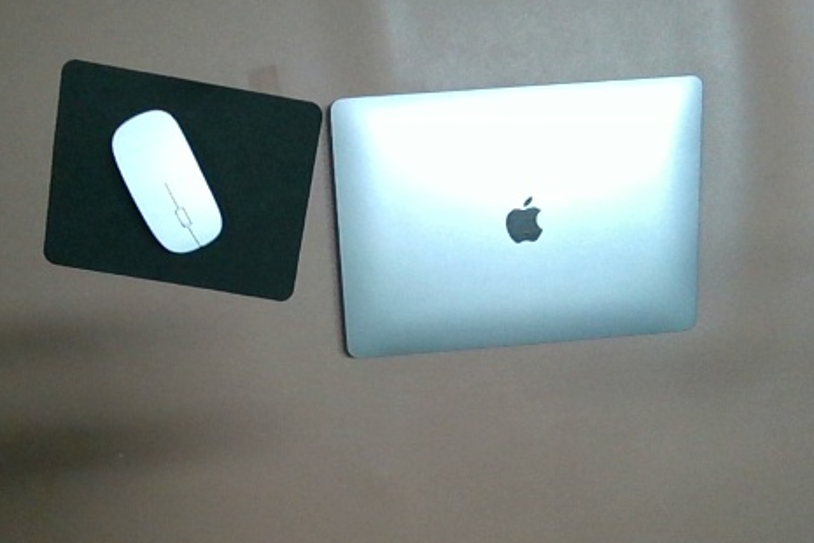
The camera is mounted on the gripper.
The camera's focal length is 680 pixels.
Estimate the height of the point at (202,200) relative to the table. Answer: 1.6 cm
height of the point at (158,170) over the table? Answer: 1.9 cm
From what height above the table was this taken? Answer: 56.1 cm
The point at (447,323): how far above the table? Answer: 0.0 cm
